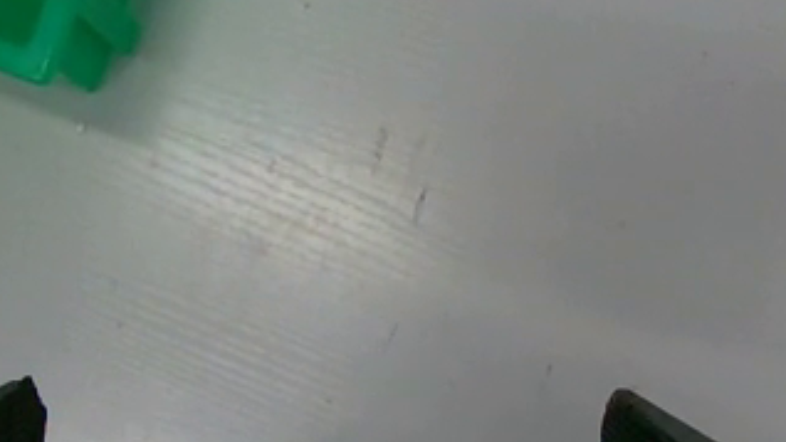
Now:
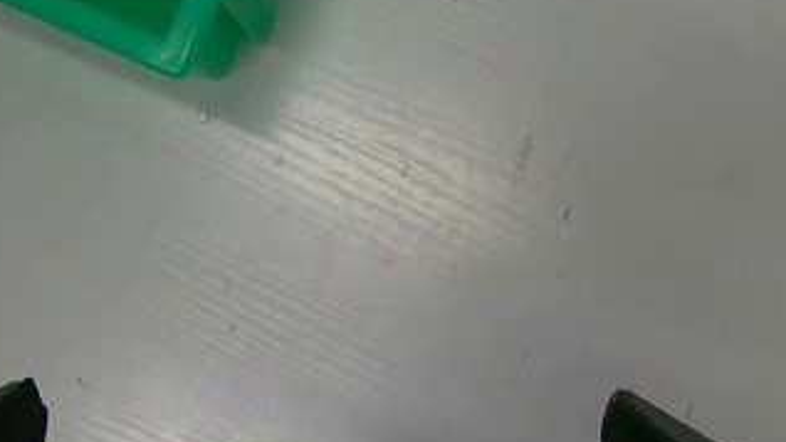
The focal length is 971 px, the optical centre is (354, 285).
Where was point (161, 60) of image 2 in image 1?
[26, 69]
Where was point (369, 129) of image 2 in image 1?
[236, 130]
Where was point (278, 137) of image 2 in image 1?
[150, 142]
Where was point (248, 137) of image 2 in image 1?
[122, 144]
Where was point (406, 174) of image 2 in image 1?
[273, 169]
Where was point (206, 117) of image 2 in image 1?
[82, 128]
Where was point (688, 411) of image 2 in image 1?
[546, 370]
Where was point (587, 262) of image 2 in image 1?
[444, 240]
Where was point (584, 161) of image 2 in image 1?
[435, 147]
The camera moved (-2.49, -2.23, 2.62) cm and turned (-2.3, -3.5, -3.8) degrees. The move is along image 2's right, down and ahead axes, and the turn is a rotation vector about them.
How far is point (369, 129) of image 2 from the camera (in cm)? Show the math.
Match in image 1: (236, 130)
Lens distortion: small
Corrected for the turn = (236, 130) rotated by (2.3, 3.5, 3.8) degrees = (307, 85)
Disparity in x = 307 - 369 = -62 px
Pixels from centre = 307 - 354 = -47 px
Depth = (focal length × move right - pixels from centre × move ahead) / disparity = (971 × (-2.49) - (-47) × 2.62) / (-62) = (-2417.79 - (-123.14)) / (-62) = -2294.65 / (-62) = 37.0 cm
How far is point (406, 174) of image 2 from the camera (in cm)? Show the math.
Match in image 1: (273, 169)
Lens distortion: small
Corrected for the turn = (273, 169) rotated by (2.3, 3.5, 3.8) degrees = (341, 127)
Disparity in x = 341 - 406 = -65 px
Pixels from centre = 341 - 354 = -13 px
Depth = (focal length × move right - pixels from centre × move ahead) / disparity = (971 × (-2.49) - (-13) × 2.62) / (-65) = (-2417.79 - (-34.06)) / (-65) = -2383.73 / (-65) = 36.7 cm
